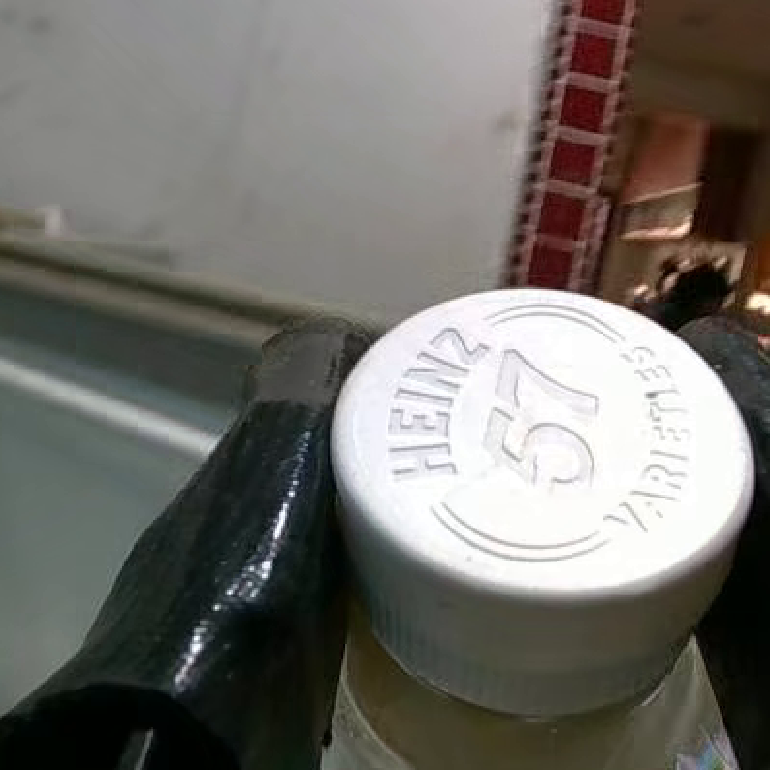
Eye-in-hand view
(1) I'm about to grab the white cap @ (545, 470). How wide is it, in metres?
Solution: It measures about 0.034 metres.
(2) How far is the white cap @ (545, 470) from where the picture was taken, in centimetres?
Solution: The white cap @ (545, 470) sits about 6.4 centimetres away.
